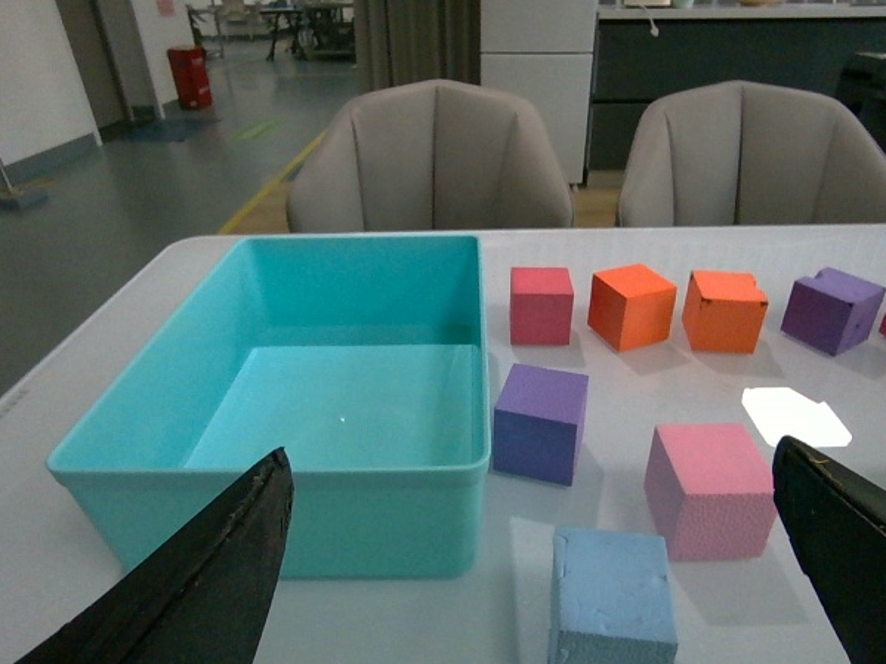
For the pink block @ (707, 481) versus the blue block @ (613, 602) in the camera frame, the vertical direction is up.
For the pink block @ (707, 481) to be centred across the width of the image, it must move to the left.
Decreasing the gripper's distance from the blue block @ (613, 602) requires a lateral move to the right.
